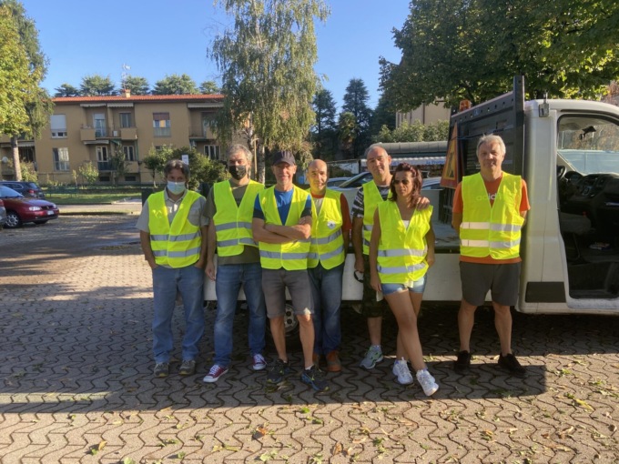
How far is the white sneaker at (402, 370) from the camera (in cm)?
363.0
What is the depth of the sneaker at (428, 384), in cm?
337.2
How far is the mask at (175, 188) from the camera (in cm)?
351.1
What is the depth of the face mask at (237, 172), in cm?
342.9
